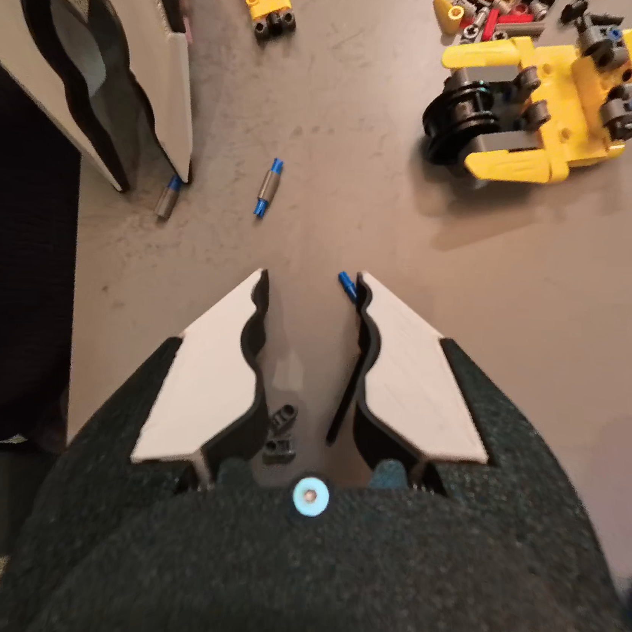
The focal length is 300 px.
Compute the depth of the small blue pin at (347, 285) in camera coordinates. about 6.0 inches
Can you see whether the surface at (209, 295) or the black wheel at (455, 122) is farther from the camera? the surface at (209, 295)
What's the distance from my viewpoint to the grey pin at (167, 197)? about 6.6 inches
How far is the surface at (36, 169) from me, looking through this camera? about 7.5 inches
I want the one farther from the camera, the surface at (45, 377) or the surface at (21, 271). the surface at (45, 377)
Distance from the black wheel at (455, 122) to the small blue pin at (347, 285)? about 3.3 inches
